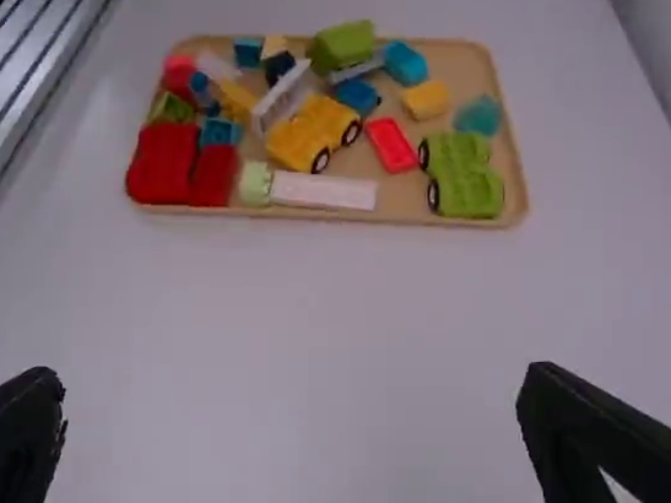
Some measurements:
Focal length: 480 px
To reach the red block at column 216, row 167, which way would the wooden tray at column 461, row 63 need to slide across the image, right or left? -> Left
To drag the wooden tray at column 461, row 63 across to the red block at column 216, row 167, does it go up or down in the image? -> Down
Can you confirm whether the red block at column 216, row 167 is narrower than 2 cm? (Y/N) -> N
